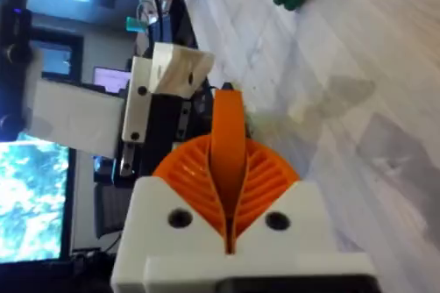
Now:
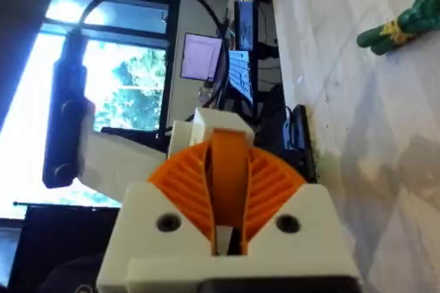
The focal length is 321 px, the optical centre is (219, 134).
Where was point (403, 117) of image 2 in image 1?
[317, 49]
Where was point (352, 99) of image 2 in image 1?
[274, 57]
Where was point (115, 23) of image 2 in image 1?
hidden
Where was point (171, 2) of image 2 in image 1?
[73, 44]
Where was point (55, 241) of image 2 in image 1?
out of view
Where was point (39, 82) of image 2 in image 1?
out of view
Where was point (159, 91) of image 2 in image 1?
hidden
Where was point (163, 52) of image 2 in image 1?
hidden
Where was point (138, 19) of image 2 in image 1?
hidden
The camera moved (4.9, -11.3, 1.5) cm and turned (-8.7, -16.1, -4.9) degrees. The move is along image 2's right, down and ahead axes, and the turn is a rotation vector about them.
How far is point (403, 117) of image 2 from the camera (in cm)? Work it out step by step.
Match in image 1: (317, 49)
Lens distortion: small
With the camera's turn undone = (317, 49) rotated by (8.7, 16.1, 4.9) degrees = (449, -8)
Shift in y = -8 - 117 = -125 px
Pixels from centre = -8 - 134 = -142 px
Depth = (focal length * move down - pixels from centre * move ahead) / shift = (321 * (-11.3) - (-142) * 1.5) / (-125) = (-3627.3 - (-213)) / (-125) = -3414.3 / (-125) = 27.3 cm
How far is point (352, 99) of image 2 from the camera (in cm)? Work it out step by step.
Match in image 1: (274, 57)
Lens distortion: small
With the camera's turn undone = (274, 57) rotated by (8.7, 16.1, 4.9) degrees = (390, 2)
Shift in y = 2 - 99 = -97 px
Pixels from centre = 2 - 134 = -132 px
Depth = (focal length * move down - pixels from centre * move ahead) / shift = (321 * (-11.3) - (-132) * 1.5) / (-97) = (-3627.3 - (-198)) / (-97) = -3429.3 / (-97) = 35.4 cm
